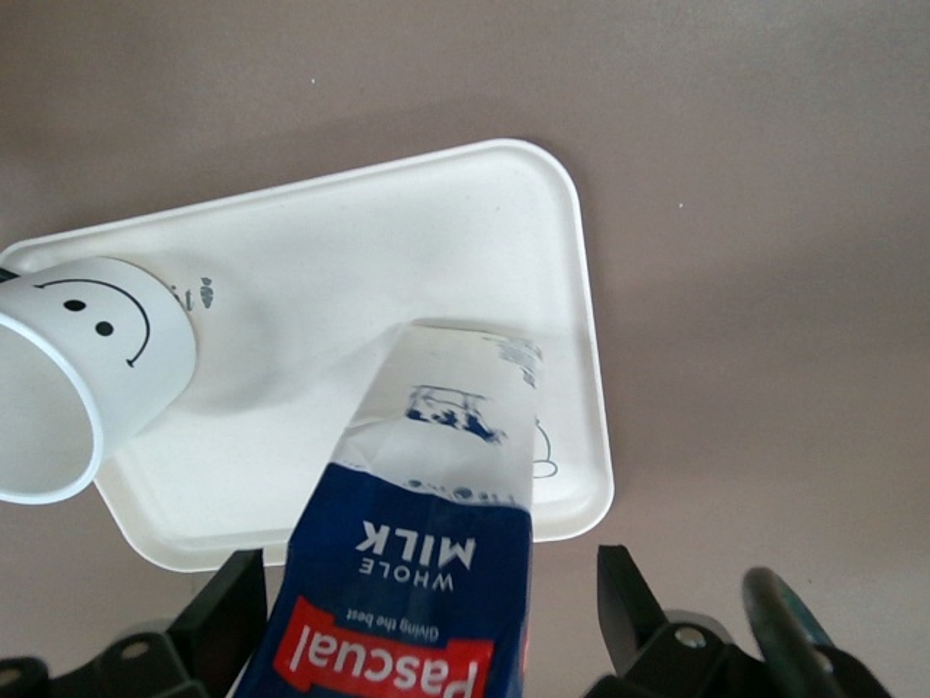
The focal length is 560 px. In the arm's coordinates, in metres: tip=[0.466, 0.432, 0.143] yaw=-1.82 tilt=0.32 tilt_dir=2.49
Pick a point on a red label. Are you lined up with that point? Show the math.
Red label: pixel (350, 662)
Spot straight below the gripper: (479, 356)
Error right in the picture ≈ -0.011 m
Error up in the picture ≈ 0.007 m (measured parallel to the ground, though from here the point appears below the landing spot)
Picture right, in the arm's axes = (cos(yaw), sin(yaw)) = (cos(-1.82), sin(-1.82)) = (-0.247, -0.969)
Picture up, in the arm's axes = (-sin(yaw), cos(yaw)) = (0.969, -0.247)
Move = error right × picture right + error up × picture up = -0.011 × (-0.247, -0.969) + 0.007 × (0.969, -0.247) = (0.009, 0.009) m
New position = tip + move = (0.466, 0.432) + (0.009, 0.009) = (0.475, 0.441) m
Distance to move = √(0.009² + 0.009²) = 0.013 m
Lined up (within 0.02 m)? 0.013 < 0.02, so yes
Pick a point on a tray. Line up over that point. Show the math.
Tray: pixel (298, 277)
Spot straight below the gripper: (479, 356)
Error right in the picture ≈ -0.089 m
Error up in the picture ≈ 0.043 m
Picture right, in the arm's axes = (cos(yaw), sin(yaw)) = (cos(-1.82), sin(-1.82)) = (-0.247, -0.969)
Picture up, in the arm's axes = (-sin(yaw), cos(yaw)) = (0.969, -0.247)
Move = error right × picture right + error up × picture up = -0.089 × (-0.247, -0.969) + 0.043 × (0.969, -0.247) = (0.064, 0.076) m
New position = tip + move = (0.466, 0.432) + (0.064, 0.076) = (0.530, 0.508) m
Distance to move = √(0.064² + 0.076²) = 0.099 m
Lined up already (within 0.02 m)? 0.099 ≥ 0.02, so no
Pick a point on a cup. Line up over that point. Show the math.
Cup: pixel (98, 352)
Spot straight below the gripper: (479, 356)
Error right in the picture ≈ -0.153 m
Error up in the picture ≈ 0.029 m
Picture right, in the arm's axes = (cos(yaw), sin(yaw)) = (cos(-1.82), sin(-1.82)) = (-0.247, -0.969)
Picture up, in the arm's axes = (-sin(yaw), cos(yaw)) = (0.969, -0.247)
Move = error right × picture right + error up × picture up = -0.153 × (-0.247, -0.969) + 0.029 × (0.969, -0.247) = (0.066, 0.141) m
New position = tip + move = (0.466, 0.432) + (0.066, 0.141) = (0.532, 0.573) m
Distance to move = √(0.066² + 0.141²) = 0.156 m
Lined up already (within 0.02 m)? 0.156 ≥ 0.02, so no
